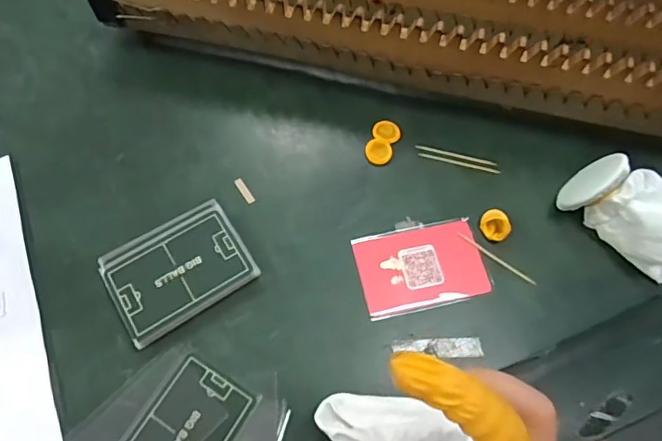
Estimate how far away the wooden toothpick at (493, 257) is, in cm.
35.0
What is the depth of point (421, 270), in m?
0.35
